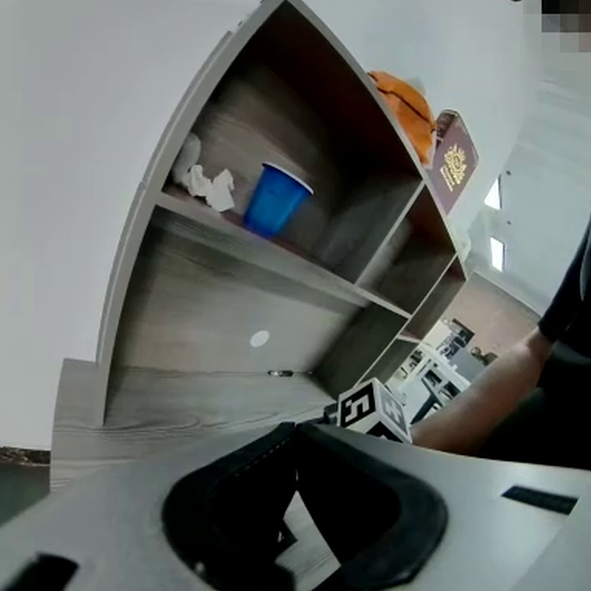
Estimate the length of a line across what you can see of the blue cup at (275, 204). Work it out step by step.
Real size: about 5.7 cm
Edge pixels: (253, 192), (293, 215)
Size in the image = sqrt((293 - 253)^2 + (215 - 192)^2) = 46 px
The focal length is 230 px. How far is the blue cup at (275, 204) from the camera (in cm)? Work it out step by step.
Distance from the camera = focal length * real size / size in the image = 230 * 5.7 / 46 = 28.5 cm
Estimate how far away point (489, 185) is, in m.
0.706
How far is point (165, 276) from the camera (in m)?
0.334
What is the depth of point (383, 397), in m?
0.244
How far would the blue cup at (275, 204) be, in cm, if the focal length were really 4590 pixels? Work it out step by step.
Distance from the camera = focal length * real size / size in the image = 4590 * 5.7 / 46 = 568.8 cm
